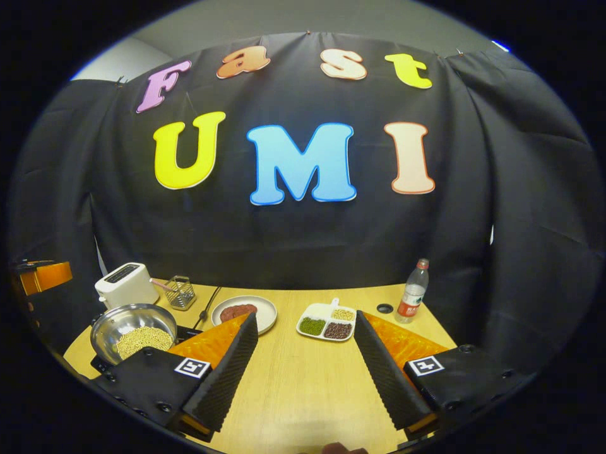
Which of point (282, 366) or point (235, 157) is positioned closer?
point (282, 366)

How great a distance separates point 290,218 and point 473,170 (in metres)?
0.772

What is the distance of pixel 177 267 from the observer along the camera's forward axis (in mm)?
738

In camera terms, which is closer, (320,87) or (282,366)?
(282,366)

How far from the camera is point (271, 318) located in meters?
0.538

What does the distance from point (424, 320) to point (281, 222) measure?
1.941 feet

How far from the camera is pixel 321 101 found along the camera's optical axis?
572 mm

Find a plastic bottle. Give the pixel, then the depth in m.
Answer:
[413, 296], 0.442 m

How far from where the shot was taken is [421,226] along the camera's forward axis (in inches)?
25.87

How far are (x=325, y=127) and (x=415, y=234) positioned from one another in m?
0.534

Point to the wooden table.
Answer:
[304, 391]

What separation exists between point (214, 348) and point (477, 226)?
0.937 metres

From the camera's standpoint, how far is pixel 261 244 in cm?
70.6

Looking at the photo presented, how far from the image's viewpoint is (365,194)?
0.648m

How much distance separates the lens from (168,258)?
72.9cm

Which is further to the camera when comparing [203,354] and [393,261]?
[393,261]

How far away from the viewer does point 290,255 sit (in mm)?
712

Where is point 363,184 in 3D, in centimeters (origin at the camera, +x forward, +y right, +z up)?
(64.0, 20.2, 16.2)

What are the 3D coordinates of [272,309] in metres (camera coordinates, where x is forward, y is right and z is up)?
(0.573, -0.095, -0.290)

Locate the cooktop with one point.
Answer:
(187, 332)
